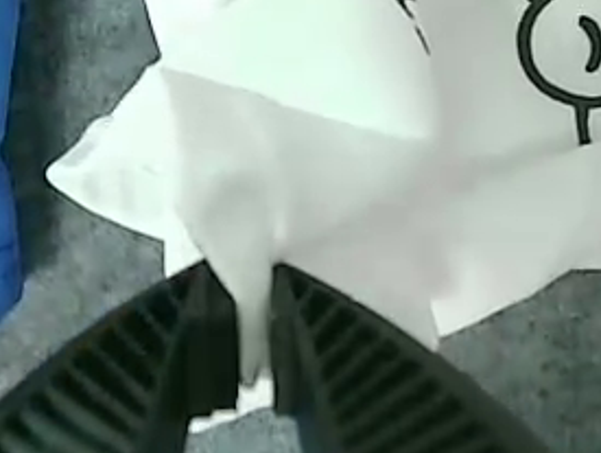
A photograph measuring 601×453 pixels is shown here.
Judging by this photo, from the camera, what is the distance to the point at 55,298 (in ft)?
0.764

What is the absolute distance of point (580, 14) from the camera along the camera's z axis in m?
0.189

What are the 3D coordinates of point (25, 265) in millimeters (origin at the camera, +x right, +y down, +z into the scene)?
(-64, 9, 232)

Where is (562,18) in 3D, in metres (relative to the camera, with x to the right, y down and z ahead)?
(0.051, -0.040, 0.189)

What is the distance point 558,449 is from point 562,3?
3.98 inches

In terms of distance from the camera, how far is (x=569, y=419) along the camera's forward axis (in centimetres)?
22.7

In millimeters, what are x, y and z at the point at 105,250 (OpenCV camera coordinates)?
(-45, 5, 230)

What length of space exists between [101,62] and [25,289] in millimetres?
56

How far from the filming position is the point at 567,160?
7.60 inches

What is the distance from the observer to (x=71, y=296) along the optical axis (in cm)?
23.3

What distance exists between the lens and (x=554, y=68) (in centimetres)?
19.1

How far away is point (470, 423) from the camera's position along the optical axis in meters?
0.100

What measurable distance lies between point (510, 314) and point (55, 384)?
0.456 feet

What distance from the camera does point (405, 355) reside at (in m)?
0.112

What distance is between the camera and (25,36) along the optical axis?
0.223m
